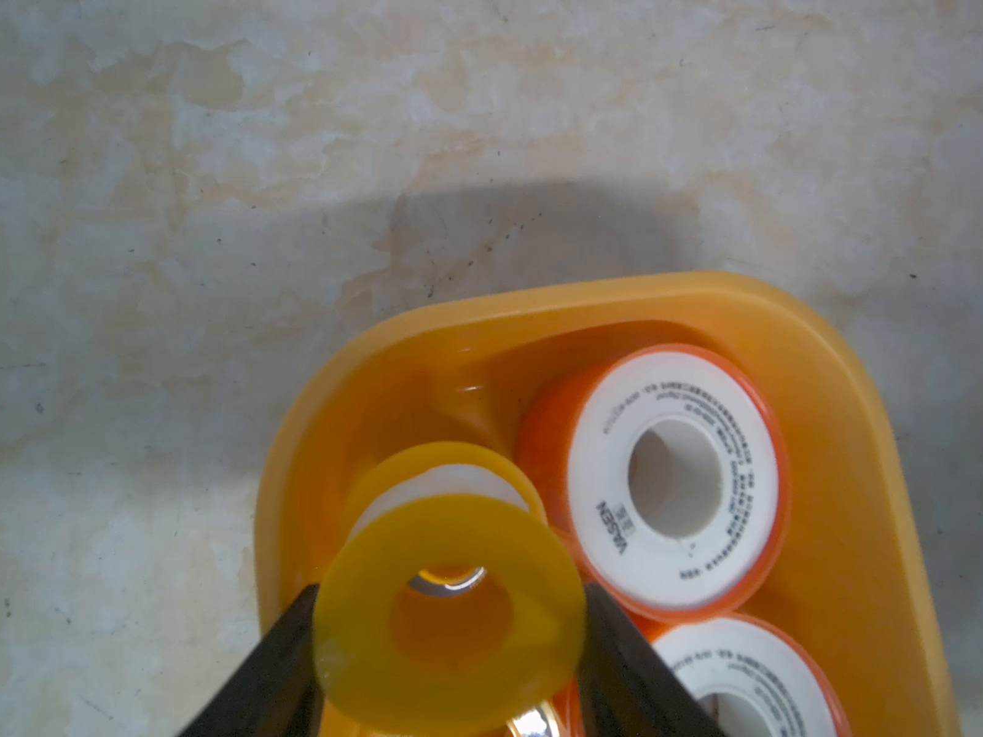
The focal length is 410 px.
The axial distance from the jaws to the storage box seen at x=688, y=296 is 0.043 m.
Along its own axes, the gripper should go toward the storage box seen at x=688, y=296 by 0.060 m right and 0.055 m up.
